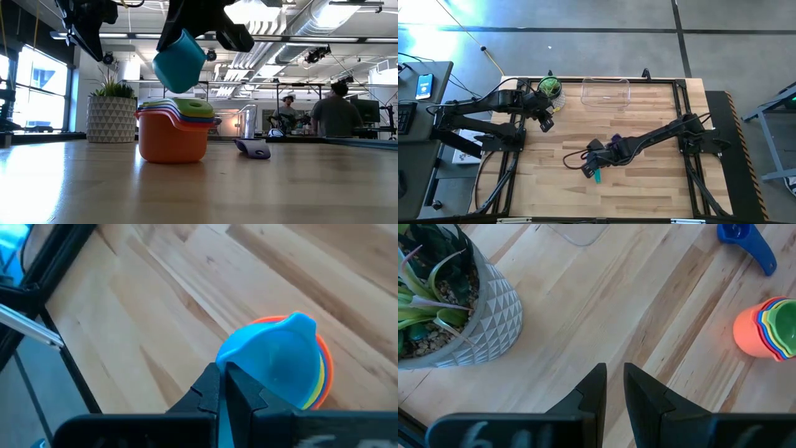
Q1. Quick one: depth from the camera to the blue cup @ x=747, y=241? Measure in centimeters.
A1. 31.8

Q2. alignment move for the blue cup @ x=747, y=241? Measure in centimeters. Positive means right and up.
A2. [+22.7, +9.1]

